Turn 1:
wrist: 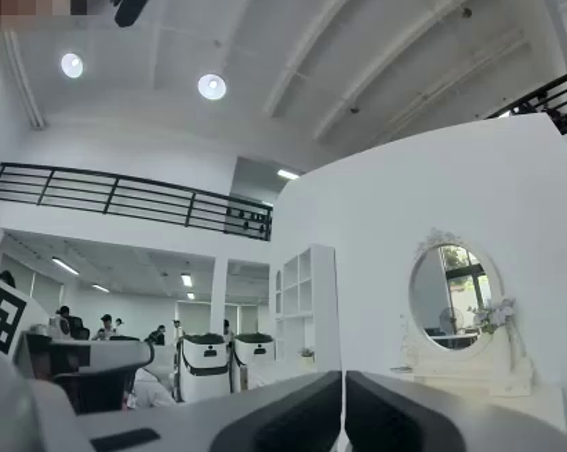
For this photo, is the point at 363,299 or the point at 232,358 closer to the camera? The point at 363,299 is in front.
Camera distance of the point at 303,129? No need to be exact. It's 5.5 metres away.
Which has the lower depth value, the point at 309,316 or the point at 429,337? Closer: the point at 429,337
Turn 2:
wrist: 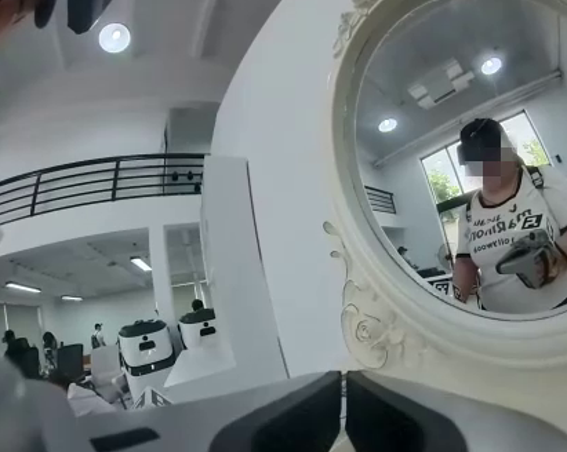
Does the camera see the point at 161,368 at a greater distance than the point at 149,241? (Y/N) N
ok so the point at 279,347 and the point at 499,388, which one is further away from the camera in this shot Looks like the point at 279,347.
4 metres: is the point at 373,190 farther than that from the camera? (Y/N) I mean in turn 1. N
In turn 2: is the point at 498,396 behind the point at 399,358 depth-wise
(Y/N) N
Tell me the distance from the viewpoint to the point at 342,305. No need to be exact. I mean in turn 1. About 1.6 metres.
